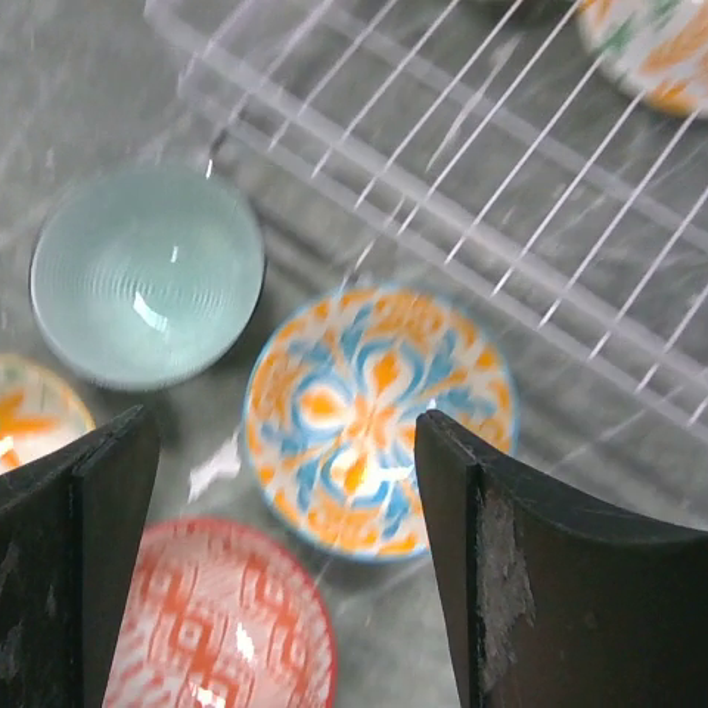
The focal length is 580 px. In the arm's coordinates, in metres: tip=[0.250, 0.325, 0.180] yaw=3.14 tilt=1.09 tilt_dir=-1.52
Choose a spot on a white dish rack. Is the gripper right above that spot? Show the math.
White dish rack: at (599, 217)
Where the gripper would land: (329, 444)
Offset right in the image ≈ 0.151 m
Offset up in the image ≈ 0.125 m
Image right, in the arm's axes = (cos(yaw), sin(yaw)) = (cos(3.14), sin(3.14)) = (-1.000, 0.002)
Image up, in the arm's axes = (-sin(yaw), cos(yaw)) = (-0.002, -1.000)
Move = offset right * image right + offset up * image up = 0.151 * (-1.000, 0.002) + 0.125 * (-0.002, -1.000) = (-0.151, -0.125) m
New position = tip + move = (0.250, 0.325) + (-0.151, -0.125) = (0.099, 0.200) m
Distance to move = sqrt((-0.151)^2 + (-0.125)^2) = 0.196 m
Lined up (within 0.02 m)? 0.196 >= 0.02, so no
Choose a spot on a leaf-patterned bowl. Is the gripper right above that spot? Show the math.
Leaf-patterned bowl: at (344, 379)
Where the gripper would land: (329, 444)
Offset right in the image ≈ 0.008 m
Offset up in the image ≈ 0.033 m
Image right, in the arm's axes = (cos(yaw), sin(yaw)) = (cos(3.14), sin(3.14)) = (-1.000, 0.002)
Image up, in the arm's axes = (-sin(yaw), cos(yaw)) = (-0.002, -1.000)
Move = offset right * image right + offset up * image up = 0.008 * (-1.000, 0.002) + 0.033 * (-0.002, -1.000) = (-0.008, -0.033) m
New position = tip + move = (0.250, 0.325) + (-0.008, -0.033) = (0.242, 0.292) m
Distance to move = sqrt((-0.008)^2 + (-0.033)^2) = 0.034 m
Lined up (within 0.02 m)? 0.034 >= 0.02, so no
